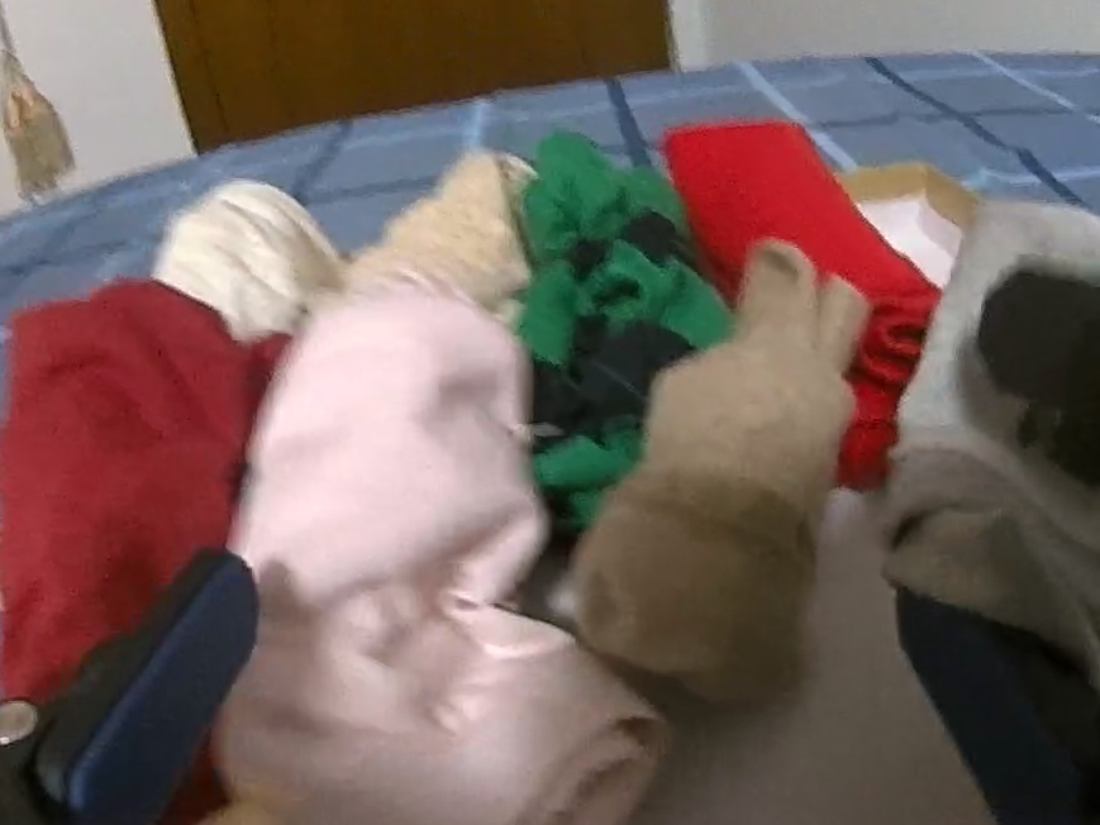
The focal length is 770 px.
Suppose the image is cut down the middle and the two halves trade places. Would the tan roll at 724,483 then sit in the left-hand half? Yes
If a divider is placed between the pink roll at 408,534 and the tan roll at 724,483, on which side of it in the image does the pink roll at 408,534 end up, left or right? Left
